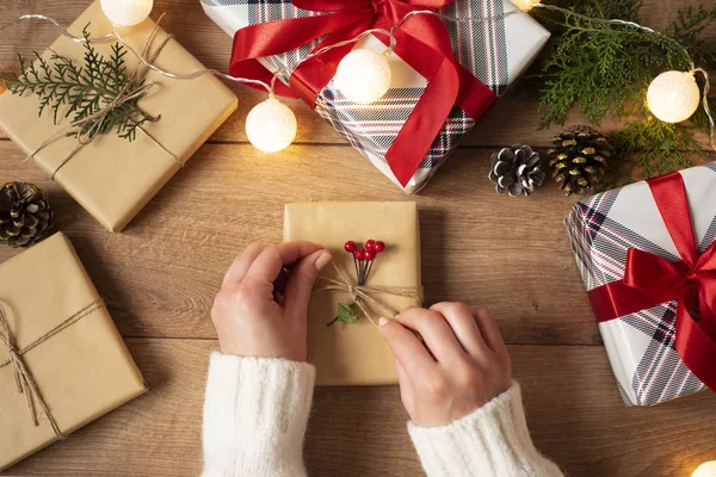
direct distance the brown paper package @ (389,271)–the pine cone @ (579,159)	7.7 inches
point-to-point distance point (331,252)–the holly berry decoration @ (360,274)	1.3 inches
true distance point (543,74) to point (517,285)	7.8 inches
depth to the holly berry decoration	33.3 inches
